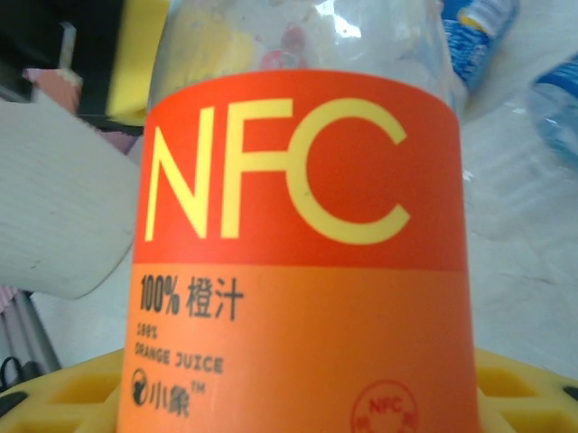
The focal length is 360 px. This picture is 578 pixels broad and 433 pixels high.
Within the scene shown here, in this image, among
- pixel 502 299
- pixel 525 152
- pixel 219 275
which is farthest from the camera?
pixel 525 152

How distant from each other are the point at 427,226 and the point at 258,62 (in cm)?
3.5

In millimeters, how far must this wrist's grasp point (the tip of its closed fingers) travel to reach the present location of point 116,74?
127

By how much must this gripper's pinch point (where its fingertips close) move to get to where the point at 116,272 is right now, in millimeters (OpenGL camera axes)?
(-217, -36, -359)

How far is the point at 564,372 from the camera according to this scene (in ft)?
0.56

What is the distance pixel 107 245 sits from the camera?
0.44m

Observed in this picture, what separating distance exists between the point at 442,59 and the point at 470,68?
213mm

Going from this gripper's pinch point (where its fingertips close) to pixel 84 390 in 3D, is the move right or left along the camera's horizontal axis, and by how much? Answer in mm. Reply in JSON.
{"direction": "left", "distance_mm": 38}

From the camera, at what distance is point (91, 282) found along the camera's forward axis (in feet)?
1.48

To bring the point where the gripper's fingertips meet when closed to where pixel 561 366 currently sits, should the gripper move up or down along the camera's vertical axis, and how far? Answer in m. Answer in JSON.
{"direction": "down", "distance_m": 0.037}

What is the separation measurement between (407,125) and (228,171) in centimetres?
2.7

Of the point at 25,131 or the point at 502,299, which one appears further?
the point at 25,131

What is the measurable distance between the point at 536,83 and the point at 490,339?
139 millimetres

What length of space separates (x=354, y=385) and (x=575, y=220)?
0.709 ft

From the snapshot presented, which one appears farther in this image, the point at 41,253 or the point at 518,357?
the point at 41,253

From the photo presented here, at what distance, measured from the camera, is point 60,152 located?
15.43 inches

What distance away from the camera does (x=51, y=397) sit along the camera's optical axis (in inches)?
2.38

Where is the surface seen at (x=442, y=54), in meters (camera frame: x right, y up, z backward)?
(0.028, 0.029, -0.063)

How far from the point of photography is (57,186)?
1.266 ft

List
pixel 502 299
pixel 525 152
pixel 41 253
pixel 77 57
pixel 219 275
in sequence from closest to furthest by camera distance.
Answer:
1. pixel 219 275
2. pixel 77 57
3. pixel 502 299
4. pixel 525 152
5. pixel 41 253

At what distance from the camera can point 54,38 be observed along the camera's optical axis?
0.14 meters

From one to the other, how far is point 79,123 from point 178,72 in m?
0.46

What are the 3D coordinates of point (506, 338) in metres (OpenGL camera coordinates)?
(0.118, -0.065, -0.188)

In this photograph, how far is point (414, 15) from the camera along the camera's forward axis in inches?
2.37

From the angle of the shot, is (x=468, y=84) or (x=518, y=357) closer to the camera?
(x=518, y=357)

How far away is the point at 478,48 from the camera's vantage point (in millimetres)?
237

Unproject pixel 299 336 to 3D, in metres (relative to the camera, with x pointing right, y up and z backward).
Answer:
(0.002, -0.015, -0.044)
